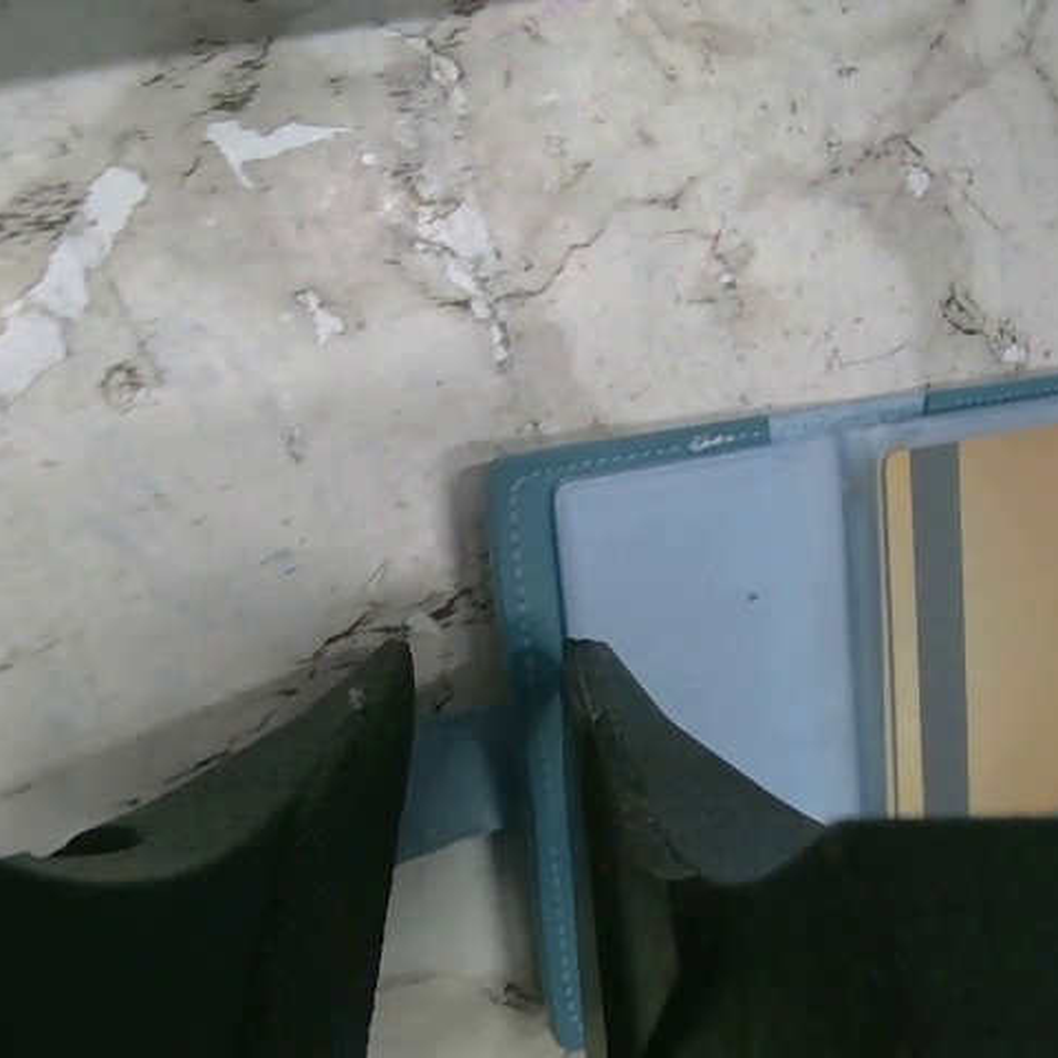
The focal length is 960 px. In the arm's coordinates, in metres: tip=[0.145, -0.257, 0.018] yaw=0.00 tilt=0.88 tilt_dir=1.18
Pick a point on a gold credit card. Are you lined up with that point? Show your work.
Gold credit card: pixel (981, 494)
Going straight down, the gripper lands at: (461, 647)
Error right in the image ≈ 0.107 m
Error up in the image ≈ 0.024 m
Image right, in the arm's axes = (cos(yaw), sin(yaw)) = (cos(0.00), sin(0.00)) = (1.000, 0.000)
Image up, in the arm's axes = (-sin(yaw), cos(yaw)) = (0.000, 1.000)
Move = error right · image right + error up · image up = 0.107 · (1.000, 0.000) + 0.024 · (0.000, 1.000) = (0.107, 0.024) m
Goal = tip + move = (0.145, -0.257) + (0.107, 0.024) = (0.252, -0.233) m
Distance to move = √(0.107² + 0.024²) = 0.110 m
Lined up (within 0.02 m)? 0.110 ≥ 0.02, so no
